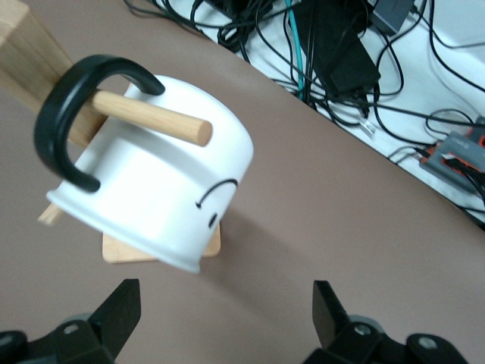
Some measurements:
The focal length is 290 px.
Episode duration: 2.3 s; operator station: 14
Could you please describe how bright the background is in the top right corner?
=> Very bright, somewhat overexposed
Give the horizontal offset in the image from the fingertips to the shiny black loop handle at (64, 122). Tell me briefly.
=> 0.061 metres left, more or less.
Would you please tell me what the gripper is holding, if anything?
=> Nothing
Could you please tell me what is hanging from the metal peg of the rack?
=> The peg is wooden rather than metal, and a mug is hanging from it.
Estimate the distance from the fingertips to the small white smiley-faced cup at (163, 200). Tell me briefly.
=> Approximately 0.065 metres.
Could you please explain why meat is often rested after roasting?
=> Resting lets the juices settle back into the meat, so less runs out when it is carved.
depth from camera for the shiny black loop handle at (64, 122)
Tell me briefly.
=> Around 0.116 metres.
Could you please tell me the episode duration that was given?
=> 2.3 s
